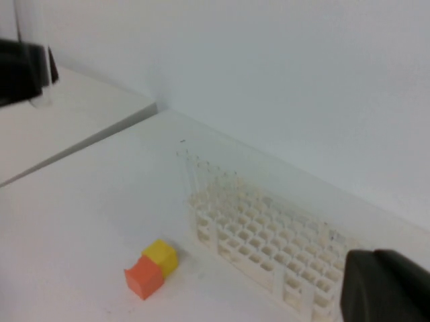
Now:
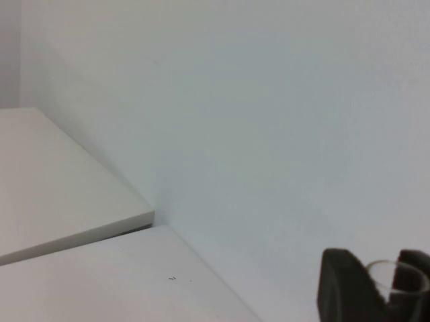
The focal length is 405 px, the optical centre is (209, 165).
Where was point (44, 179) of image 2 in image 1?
[63, 101]
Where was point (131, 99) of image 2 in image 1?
[109, 14]
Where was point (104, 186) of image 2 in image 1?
[111, 95]
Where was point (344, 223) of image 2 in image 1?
[281, 48]
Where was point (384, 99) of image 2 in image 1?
out of view
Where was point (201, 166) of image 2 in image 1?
[176, 48]
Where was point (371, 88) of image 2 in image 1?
out of view
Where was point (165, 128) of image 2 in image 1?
[142, 28]
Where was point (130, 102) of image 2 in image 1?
[109, 18]
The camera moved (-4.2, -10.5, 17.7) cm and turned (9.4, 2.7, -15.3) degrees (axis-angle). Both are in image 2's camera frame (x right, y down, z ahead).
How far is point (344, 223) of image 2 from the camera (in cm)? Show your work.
In image 1: (281, 48)
Lens distortion: small
With the camera's turn undone = (281, 48) rotated by (-9.4, -2.7, 15.3) degrees = (278, 137)
Parallax in y = 137 − 223 = -86 px
Pixels from centre = 137 − 165 = -28 px
Depth = (focal length × move down − pixels from centre × move ahead) / parallax = (405 × (-10.5) − (-28) × 17.7) / (-86) = (-4252.5 − (-495.6)) / (-86) = -3756.9 / (-86) = 43.7 cm
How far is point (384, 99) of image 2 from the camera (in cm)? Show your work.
In image 1: out of view, so can't triangulate
Estimated depth ≈ 38.2 cm
